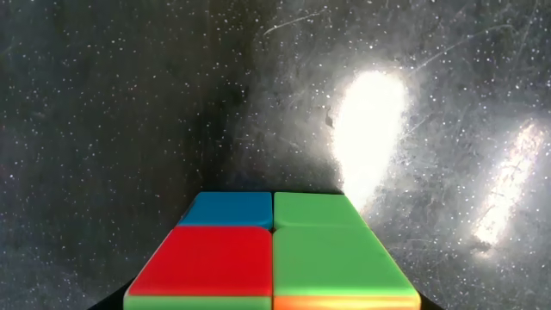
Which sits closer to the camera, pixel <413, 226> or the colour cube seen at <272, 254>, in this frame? colour cube seen at <272, 254>
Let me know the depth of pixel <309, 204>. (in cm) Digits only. 8.6
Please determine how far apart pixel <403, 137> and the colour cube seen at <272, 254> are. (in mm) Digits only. 60
